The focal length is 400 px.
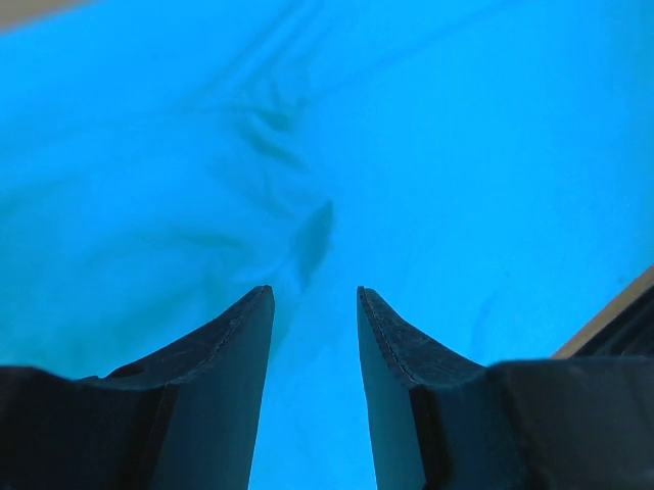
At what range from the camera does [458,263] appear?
26.4cm

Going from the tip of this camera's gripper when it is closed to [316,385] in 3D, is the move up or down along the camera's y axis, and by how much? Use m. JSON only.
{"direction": "down", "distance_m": 0.064}

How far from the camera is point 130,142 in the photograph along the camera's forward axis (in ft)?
0.548

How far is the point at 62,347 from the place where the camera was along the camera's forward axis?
175 millimetres

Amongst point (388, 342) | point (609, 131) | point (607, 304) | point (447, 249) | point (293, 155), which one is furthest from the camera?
point (607, 304)

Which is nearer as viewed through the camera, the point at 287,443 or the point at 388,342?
the point at 388,342

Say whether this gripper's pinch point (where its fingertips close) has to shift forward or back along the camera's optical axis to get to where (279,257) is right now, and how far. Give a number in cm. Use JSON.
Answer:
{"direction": "forward", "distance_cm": 5.9}

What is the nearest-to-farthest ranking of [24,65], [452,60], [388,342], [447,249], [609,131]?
[388,342], [24,65], [452,60], [447,249], [609,131]

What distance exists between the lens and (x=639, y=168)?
323 millimetres

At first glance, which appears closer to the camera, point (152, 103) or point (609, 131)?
point (152, 103)

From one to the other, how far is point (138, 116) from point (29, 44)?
4.3cm

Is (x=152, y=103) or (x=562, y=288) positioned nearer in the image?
(x=152, y=103)

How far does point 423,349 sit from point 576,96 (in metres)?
0.274

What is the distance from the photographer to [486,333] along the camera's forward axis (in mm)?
291

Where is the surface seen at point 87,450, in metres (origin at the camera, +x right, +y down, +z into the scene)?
(-0.026, 0.021, 0.042)

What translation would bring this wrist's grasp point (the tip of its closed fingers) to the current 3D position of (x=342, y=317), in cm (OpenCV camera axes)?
(1.3, 2.3, 8.6)

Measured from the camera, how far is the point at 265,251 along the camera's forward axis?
204 millimetres

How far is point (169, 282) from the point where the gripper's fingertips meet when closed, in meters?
0.079

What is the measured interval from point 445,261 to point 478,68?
0.388ft

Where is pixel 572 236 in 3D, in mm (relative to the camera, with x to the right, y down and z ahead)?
(188, -11, 307)

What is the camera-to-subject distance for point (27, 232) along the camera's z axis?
0.159 meters

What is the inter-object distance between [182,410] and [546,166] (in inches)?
11.45

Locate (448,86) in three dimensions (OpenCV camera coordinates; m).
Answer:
(0.068, -0.095, 0.229)

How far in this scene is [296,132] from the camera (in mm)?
196

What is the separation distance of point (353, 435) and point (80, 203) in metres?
0.207

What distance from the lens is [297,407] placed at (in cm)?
23.7

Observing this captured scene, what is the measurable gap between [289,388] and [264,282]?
6.9 centimetres
